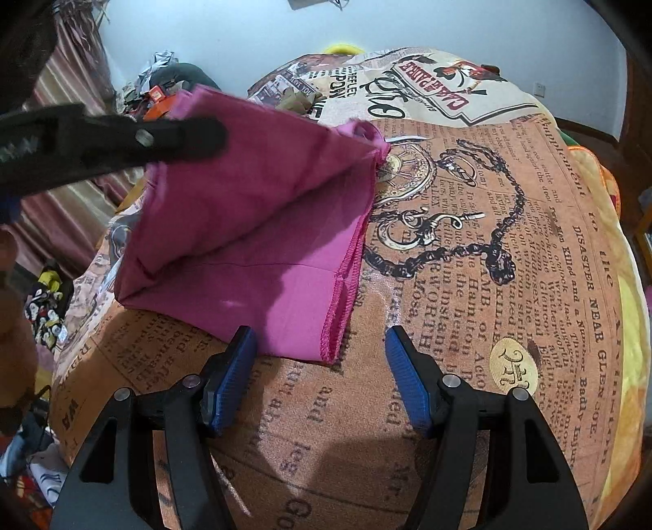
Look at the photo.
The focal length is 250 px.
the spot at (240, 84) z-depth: 1300 millimetres
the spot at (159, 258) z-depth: 124 millimetres
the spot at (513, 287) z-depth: 124 millimetres
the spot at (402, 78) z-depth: 400 millimetres
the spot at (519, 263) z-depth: 132 millimetres
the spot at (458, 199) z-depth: 179 millimetres
